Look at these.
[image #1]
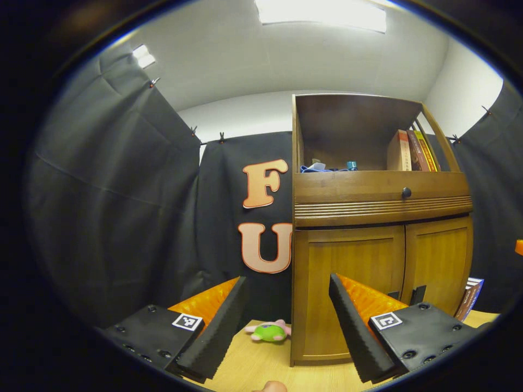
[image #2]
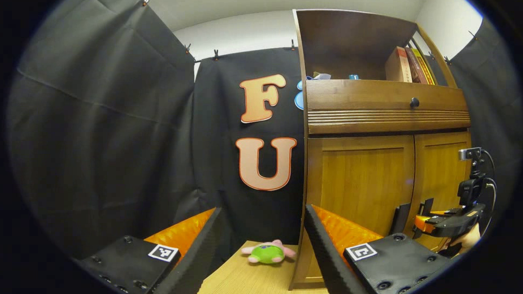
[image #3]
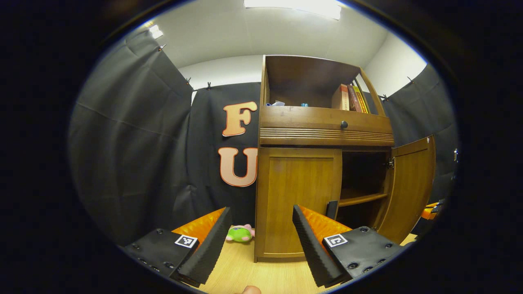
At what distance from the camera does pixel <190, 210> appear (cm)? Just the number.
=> 77.2
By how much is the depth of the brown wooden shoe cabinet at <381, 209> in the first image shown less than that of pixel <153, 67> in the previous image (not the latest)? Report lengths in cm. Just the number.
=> 26.1
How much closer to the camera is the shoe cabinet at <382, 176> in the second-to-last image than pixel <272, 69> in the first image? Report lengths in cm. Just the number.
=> 131.5
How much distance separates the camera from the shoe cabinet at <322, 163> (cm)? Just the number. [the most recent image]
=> 39.0
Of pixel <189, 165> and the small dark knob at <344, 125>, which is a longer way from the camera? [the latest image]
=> pixel <189, 165>
